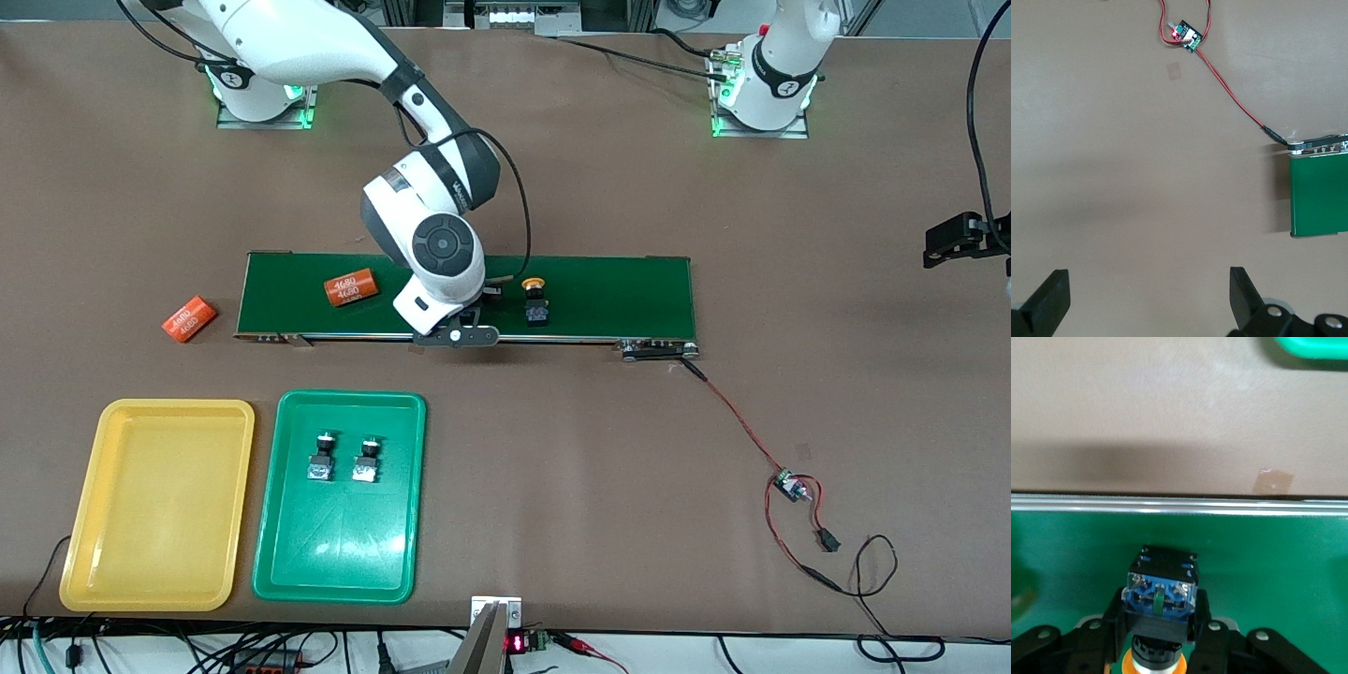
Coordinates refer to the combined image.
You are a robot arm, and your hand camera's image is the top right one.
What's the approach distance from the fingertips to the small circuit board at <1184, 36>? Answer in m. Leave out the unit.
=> 0.35
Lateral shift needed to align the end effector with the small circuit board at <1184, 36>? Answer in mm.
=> 38 to the right
